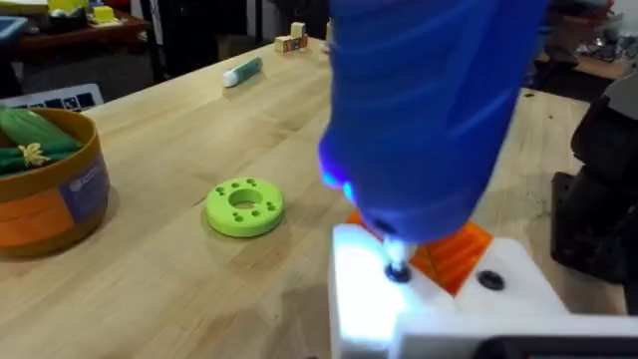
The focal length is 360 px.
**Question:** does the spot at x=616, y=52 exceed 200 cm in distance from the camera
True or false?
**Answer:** False.

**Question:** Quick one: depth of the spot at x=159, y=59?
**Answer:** 284.6 cm, roughly.

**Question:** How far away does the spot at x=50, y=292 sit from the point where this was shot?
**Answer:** The depth is 32.1 cm.

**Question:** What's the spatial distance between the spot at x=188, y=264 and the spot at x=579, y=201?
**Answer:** Roughly 44.1 cm.

